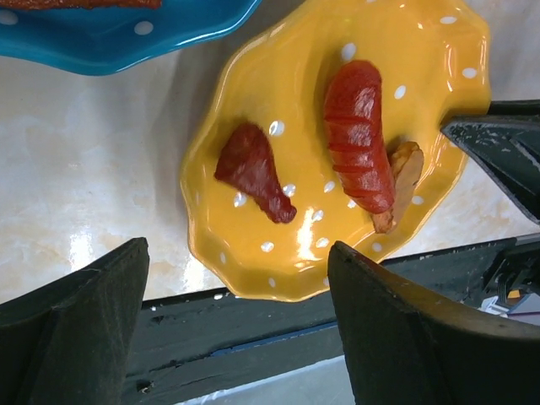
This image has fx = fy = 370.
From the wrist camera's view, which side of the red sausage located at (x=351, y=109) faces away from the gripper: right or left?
Right.
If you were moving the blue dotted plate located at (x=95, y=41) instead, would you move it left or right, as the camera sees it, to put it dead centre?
Right.
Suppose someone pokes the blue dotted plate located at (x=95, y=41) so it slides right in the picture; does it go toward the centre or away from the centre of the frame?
Toward the centre.
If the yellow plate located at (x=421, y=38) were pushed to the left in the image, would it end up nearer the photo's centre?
Yes.
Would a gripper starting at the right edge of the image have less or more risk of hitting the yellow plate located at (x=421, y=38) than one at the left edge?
More.
